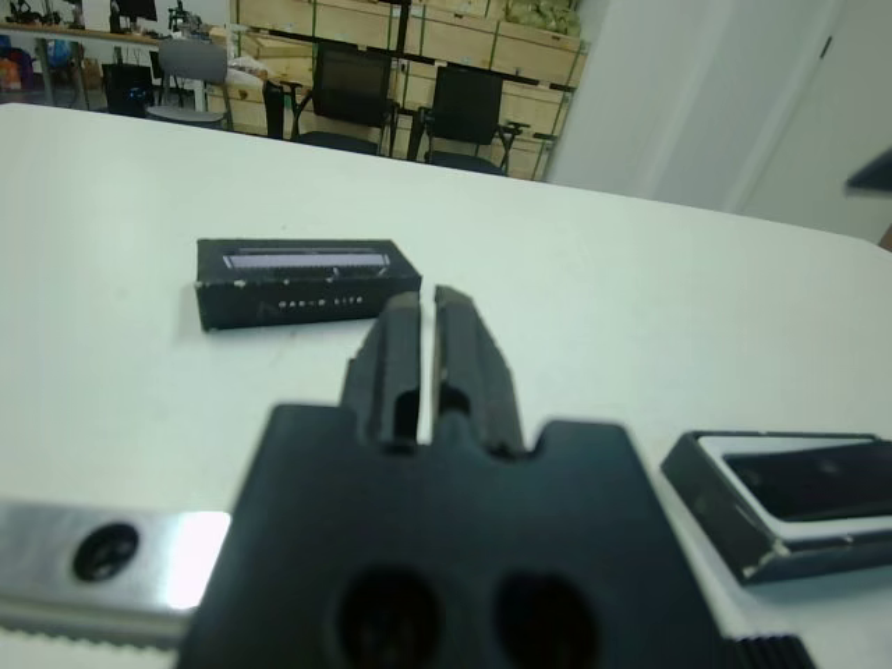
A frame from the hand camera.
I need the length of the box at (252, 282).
0.109 m or so.
